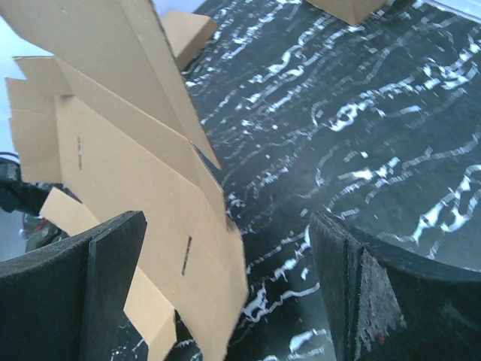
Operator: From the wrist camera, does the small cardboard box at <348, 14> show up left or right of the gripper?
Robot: right
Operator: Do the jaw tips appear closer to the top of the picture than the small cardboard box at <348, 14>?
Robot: no
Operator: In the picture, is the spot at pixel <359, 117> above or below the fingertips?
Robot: above
